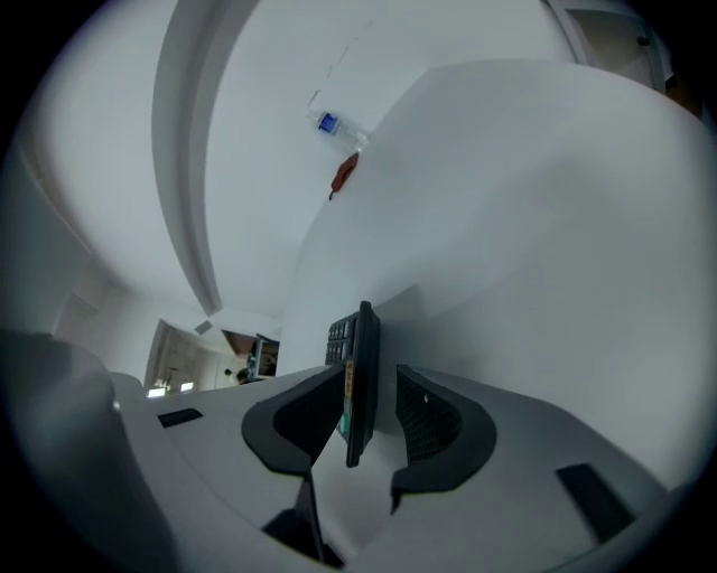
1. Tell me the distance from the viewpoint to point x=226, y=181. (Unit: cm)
The depth is 52.7 cm.
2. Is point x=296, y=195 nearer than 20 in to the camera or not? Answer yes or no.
No
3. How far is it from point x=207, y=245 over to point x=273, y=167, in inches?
I'd say 25.6 in.
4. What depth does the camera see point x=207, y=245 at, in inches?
30.5 in, roughly.
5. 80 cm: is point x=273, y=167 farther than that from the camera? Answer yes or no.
No
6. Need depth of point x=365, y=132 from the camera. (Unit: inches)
About 17.1 in.
